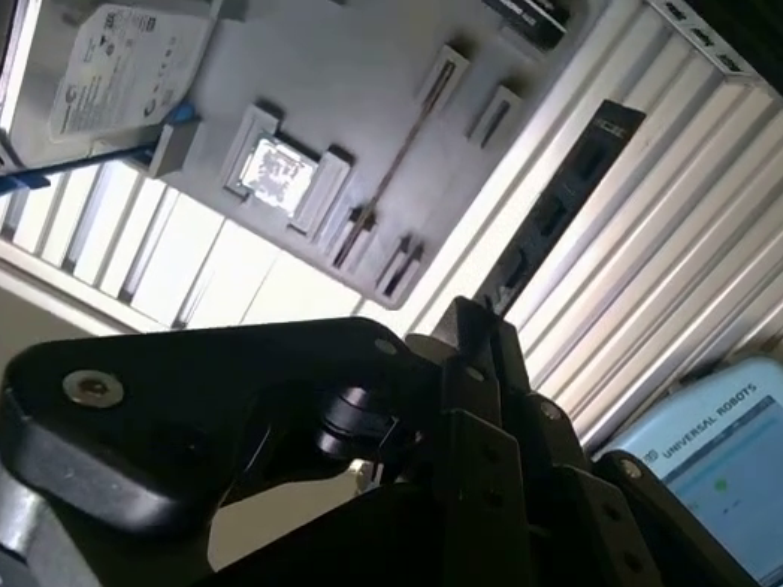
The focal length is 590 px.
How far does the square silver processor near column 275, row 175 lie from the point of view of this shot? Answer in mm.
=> 347 millimetres
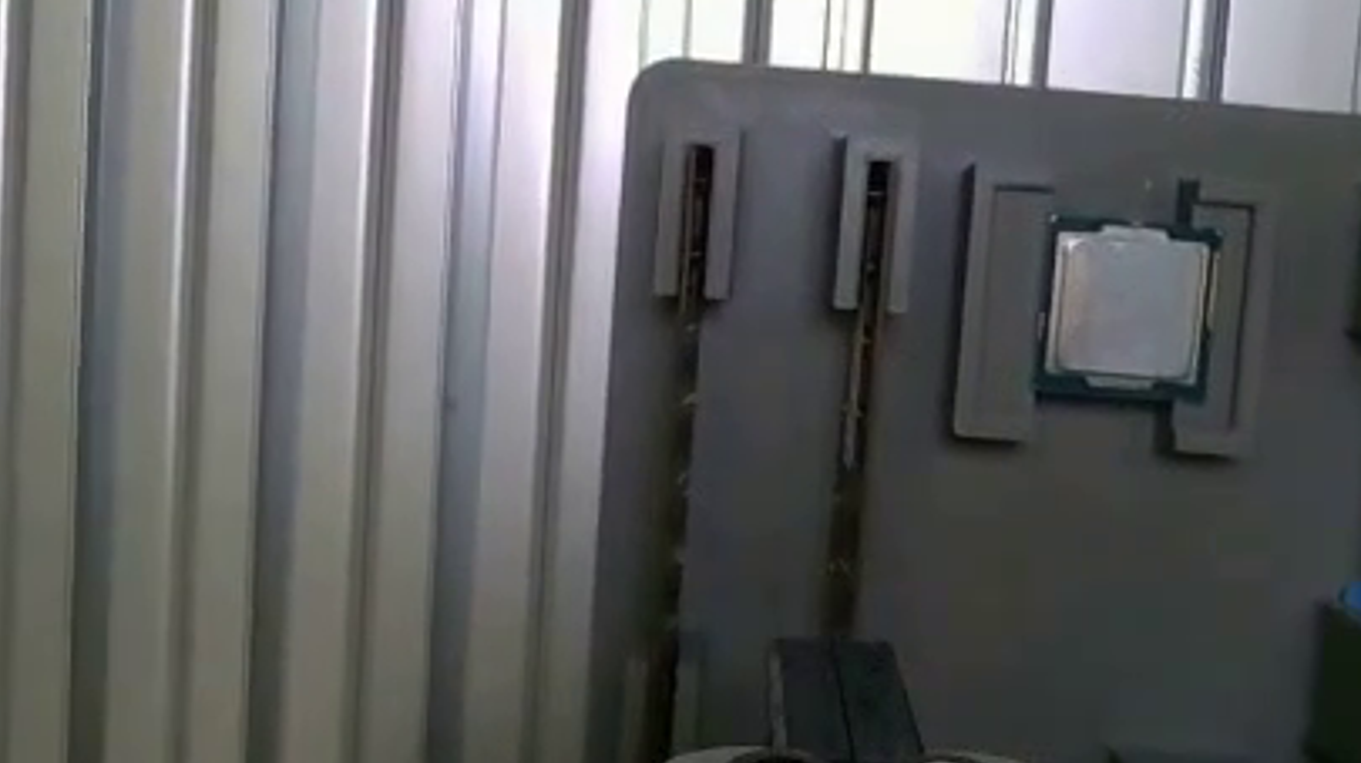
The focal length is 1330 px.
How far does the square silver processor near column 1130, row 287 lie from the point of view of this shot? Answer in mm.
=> 274 millimetres
